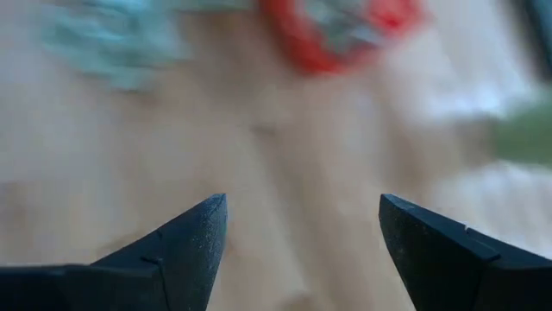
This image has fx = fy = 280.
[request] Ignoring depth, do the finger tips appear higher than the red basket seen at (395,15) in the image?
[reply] No.
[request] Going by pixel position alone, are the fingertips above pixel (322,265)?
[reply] Yes.
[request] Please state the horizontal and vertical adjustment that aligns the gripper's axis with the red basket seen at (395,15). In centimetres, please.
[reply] Right by 9.4 cm, up by 8.6 cm.
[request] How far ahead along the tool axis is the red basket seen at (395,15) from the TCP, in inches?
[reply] Approximately 7.4 in.
